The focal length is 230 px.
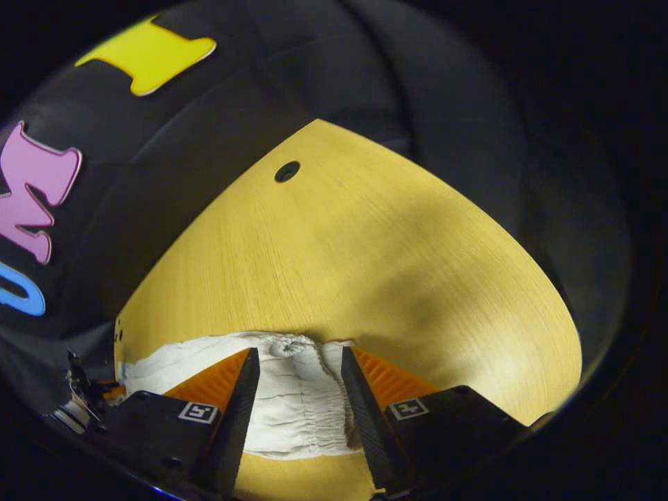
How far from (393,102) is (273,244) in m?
0.462

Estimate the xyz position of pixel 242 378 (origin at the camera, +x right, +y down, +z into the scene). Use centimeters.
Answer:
(-4.4, 7.6, 9.1)

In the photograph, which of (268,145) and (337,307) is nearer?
(337,307)

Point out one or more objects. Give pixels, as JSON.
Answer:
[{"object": "gathered elastic waist", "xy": [294, 396]}]

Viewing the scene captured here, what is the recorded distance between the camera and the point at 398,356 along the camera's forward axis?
162 millimetres

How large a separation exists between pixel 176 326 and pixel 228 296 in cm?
15.8

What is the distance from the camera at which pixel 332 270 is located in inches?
9.31

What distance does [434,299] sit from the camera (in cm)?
17.4

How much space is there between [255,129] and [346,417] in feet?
1.747

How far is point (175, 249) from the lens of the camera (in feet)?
1.471

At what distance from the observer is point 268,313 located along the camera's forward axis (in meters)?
0.242

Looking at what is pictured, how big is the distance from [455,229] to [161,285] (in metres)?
0.579

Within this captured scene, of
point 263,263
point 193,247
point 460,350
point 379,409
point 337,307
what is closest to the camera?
point 379,409

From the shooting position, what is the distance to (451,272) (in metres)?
0.178

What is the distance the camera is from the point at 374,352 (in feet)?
0.564

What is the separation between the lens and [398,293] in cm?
19.1

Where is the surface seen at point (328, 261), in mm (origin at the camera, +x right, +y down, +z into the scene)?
(-6, 14, 245)

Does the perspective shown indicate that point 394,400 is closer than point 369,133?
Yes
